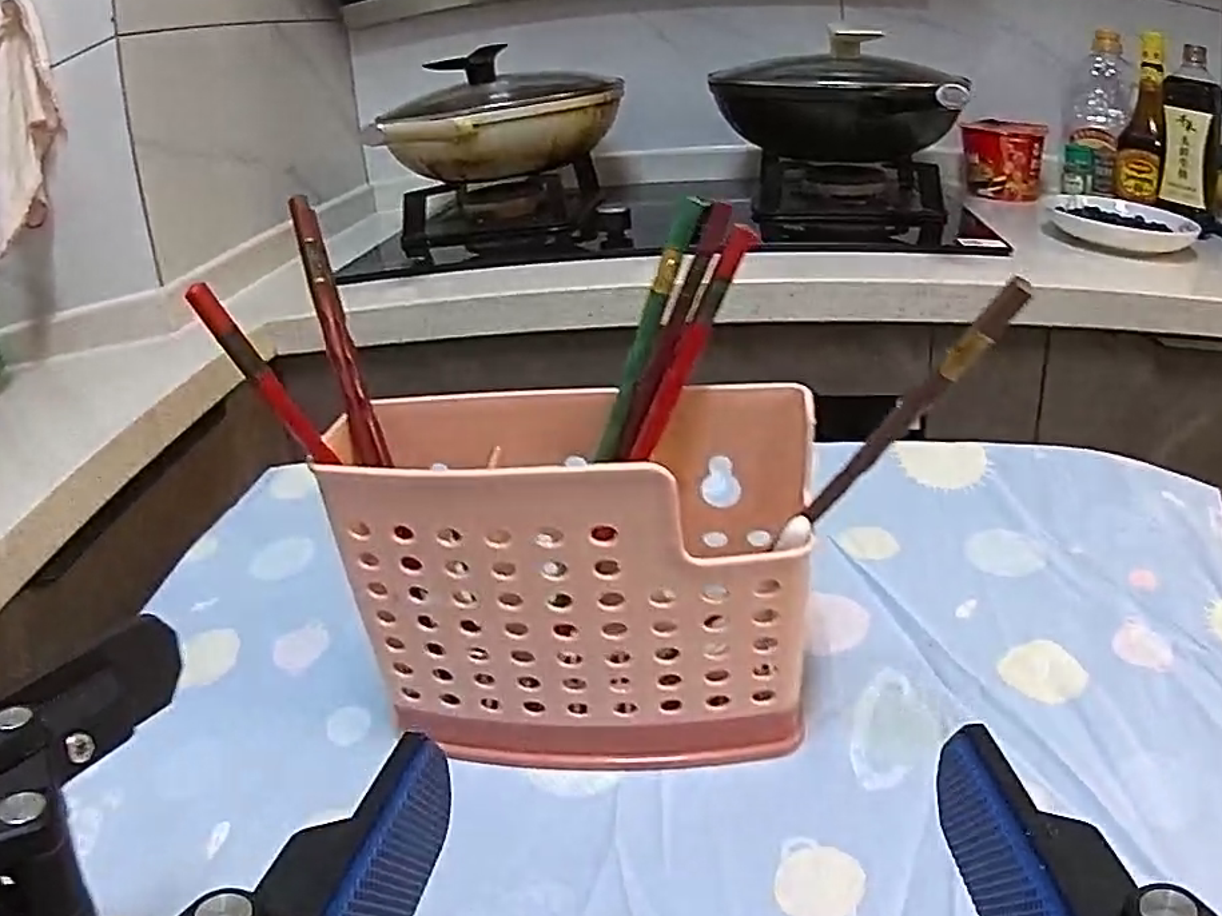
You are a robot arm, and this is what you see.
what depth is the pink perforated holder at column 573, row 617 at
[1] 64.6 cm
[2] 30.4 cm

2

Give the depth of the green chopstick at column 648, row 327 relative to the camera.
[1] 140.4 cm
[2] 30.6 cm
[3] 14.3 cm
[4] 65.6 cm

2

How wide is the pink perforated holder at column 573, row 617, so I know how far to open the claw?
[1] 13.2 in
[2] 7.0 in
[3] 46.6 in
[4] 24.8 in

2

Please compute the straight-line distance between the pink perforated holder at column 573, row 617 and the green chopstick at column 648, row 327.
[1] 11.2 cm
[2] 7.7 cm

1

